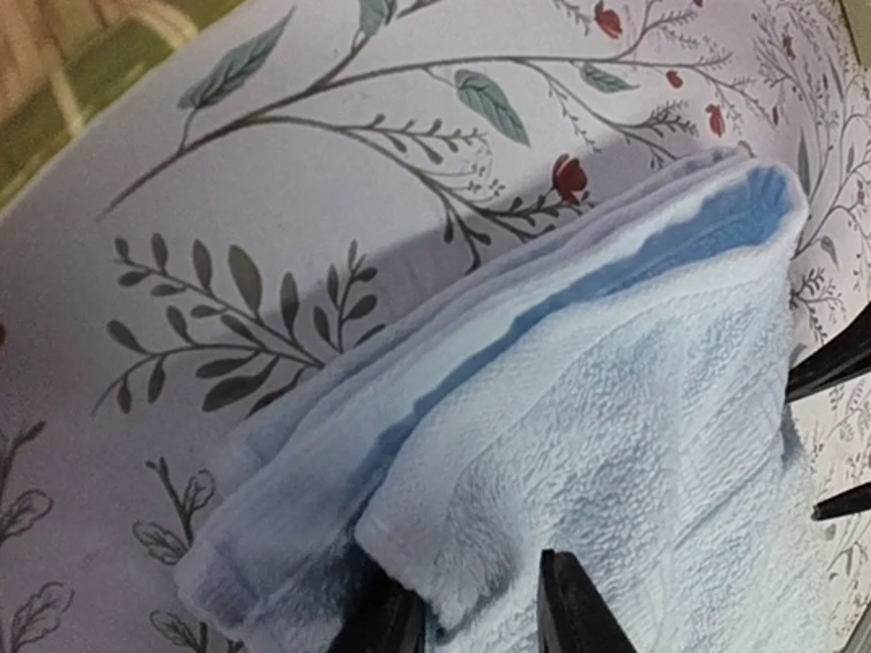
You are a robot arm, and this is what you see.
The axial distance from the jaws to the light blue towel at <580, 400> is 0.030m.
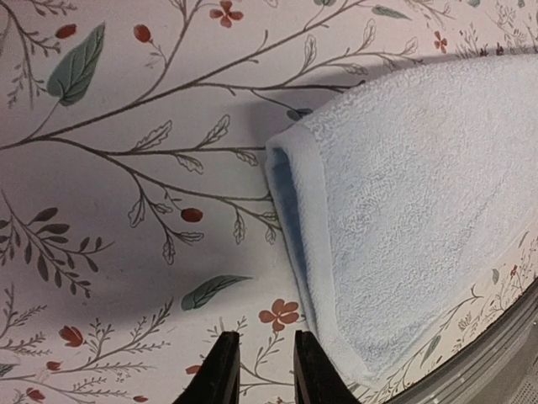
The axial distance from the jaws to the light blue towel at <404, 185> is 0.061m.
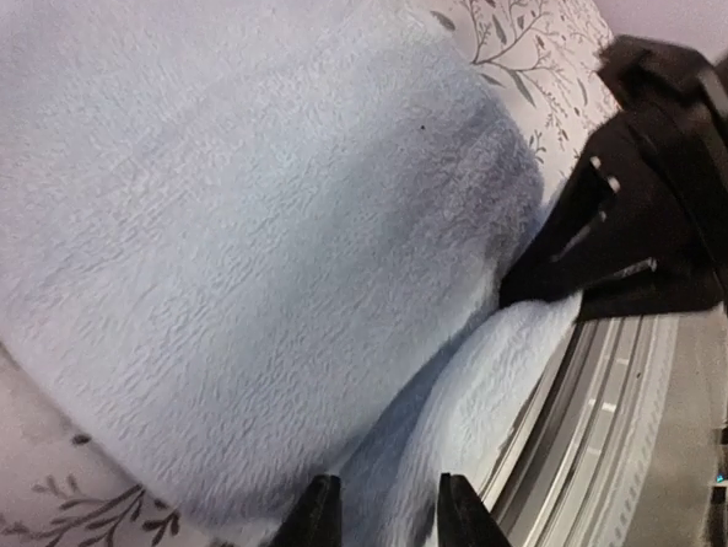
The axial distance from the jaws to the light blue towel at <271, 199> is 0.042m.
